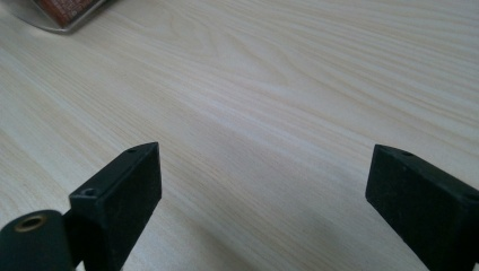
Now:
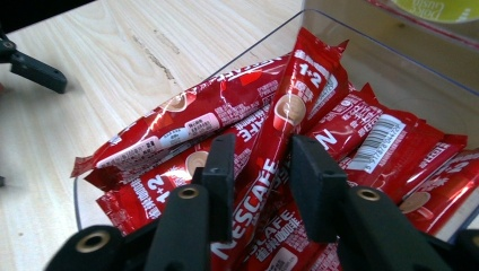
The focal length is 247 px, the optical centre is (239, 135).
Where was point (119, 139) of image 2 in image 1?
out of view
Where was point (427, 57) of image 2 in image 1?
out of view
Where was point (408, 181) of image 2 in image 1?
out of view
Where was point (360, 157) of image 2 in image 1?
out of view
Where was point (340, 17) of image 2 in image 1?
out of view
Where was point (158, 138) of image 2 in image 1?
out of view
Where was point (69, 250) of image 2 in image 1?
on the gripper
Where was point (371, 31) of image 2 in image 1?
out of view
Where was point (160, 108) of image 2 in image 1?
out of view
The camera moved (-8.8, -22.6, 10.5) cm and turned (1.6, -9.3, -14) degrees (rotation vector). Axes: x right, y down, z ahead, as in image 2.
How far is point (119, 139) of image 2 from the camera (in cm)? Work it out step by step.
In image 1: out of view, so can't triangulate
Depth ≈ 10.0 cm
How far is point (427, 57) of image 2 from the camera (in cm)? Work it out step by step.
In image 1: out of view, so can't triangulate
Depth ≈ 11.1 cm
